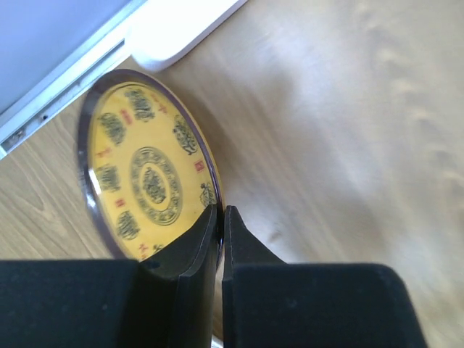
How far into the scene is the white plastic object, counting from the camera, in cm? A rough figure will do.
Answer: 17 cm
